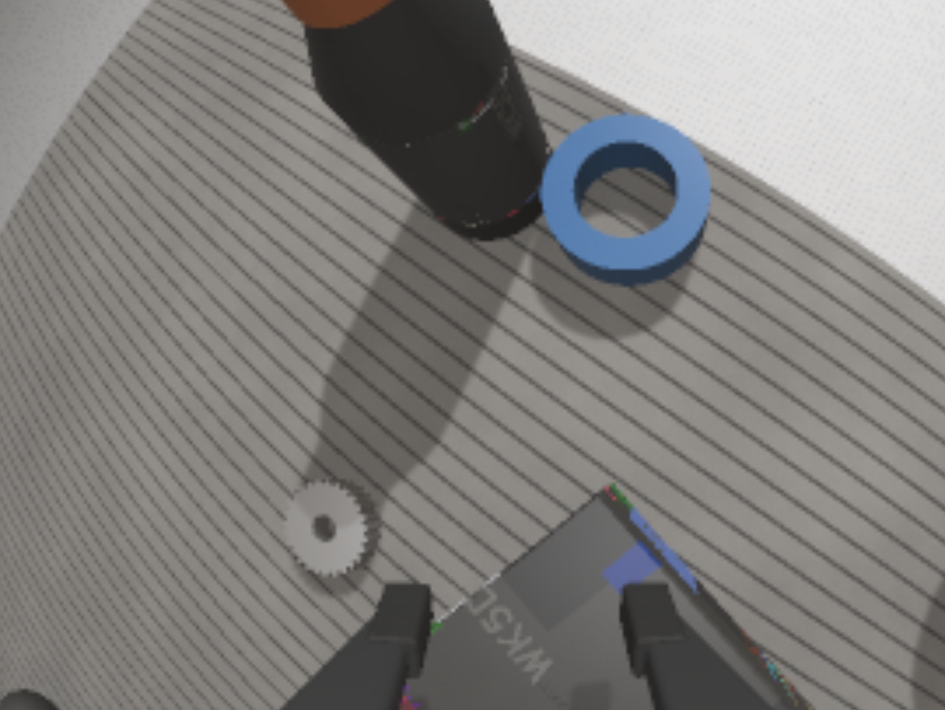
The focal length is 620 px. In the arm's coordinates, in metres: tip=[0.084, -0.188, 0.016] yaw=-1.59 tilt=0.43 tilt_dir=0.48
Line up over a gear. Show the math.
Gear: at (316, 526)
Going straight down, the gripper lands at: (559, 567)
Gap right in the image ~ -0.088 m
Gap up in the image ~ 0.001 m
Image right, in the arm's axes = (cos(yaw), sin(yaw)) = (cos(-1.59), sin(-1.59)) = (-0.019, -1.000)
Image up, in the arm's axes = (-sin(yaw), cos(yaw)) = (1.000, -0.019)
Move = gap right * image right + gap up * image up = -0.088 * (-0.019, -1.000) + 0.001 * (1.000, -0.019) = (0.003, 0.088) m
Target = tip + move = (0.084, -0.188) + (0.003, 0.088) = (0.087, -0.100) m
Distance to move = sqrt(0.003**2 + 0.088**2) = 0.088 m
Lined up already (within 0.02 m)? 0.088 >= 0.02, so no
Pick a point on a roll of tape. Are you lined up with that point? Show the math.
Roll of tape: at (610, 155)
Going straight down, the gripper lands at: (559, 567)
Gap right in the image ~ 0.014 m
Gap up in the image ~ 0.121 m
Image right, in the arm's axes = (cos(yaw), sin(yaw)) = (cos(-1.59), sin(-1.59)) = (-0.019, -1.000)
Image up, in the arm's axes = (-sin(yaw), cos(yaw)) = (1.000, -0.019)
Move = gap right * image right + gap up * image up = 0.014 * (-0.019, -1.000) + 0.121 * (1.000, -0.019) = (0.121, -0.016) m
Target = tip + move = (0.084, -0.188) + (0.121, -0.016) = (0.205, -0.204) m
Distance to move = sqrt(0.121**2 + (-0.016)**2) = 0.122 m
Lined up (within 0.02 m)? 0.122 >= 0.02, so no
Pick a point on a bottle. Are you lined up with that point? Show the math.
Bottle: at (411, 57)
Going straight down, the gripper lands at: (559, 567)
Gap right in the image ~ -0.020 m
Gap up in the image ~ 0.107 m
Image right, in the arm's axes = (cos(yaw), sin(yaw)) = (cos(-1.59), sin(-1.59)) = (-0.019, -1.000)
Image up, in the arm's axes = (-sin(yaw), cos(yaw)) = (1.000, -0.019)
Move = gap right * image right + gap up * image up = -0.020 * (-0.019, -1.000) + 0.107 * (1.000, -0.019) = (0.107, 0.018) m
Target = tip + move = (0.084, -0.188) + (0.107, 0.018) = (0.191, -0.170) m
Distance to move = sqrt(0.107**2 + 0.018**2) = 0.109 m
Lined up (within 0.02 m)? 0.109 >= 0.02, so no
